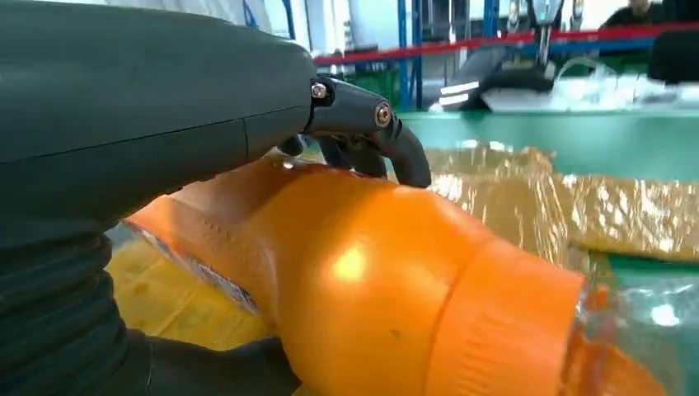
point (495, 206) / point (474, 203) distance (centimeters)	1.8
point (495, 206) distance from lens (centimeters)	29.8
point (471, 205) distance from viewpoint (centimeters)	30.6
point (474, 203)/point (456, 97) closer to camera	point (474, 203)
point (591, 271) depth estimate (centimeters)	21.1
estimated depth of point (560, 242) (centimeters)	24.0
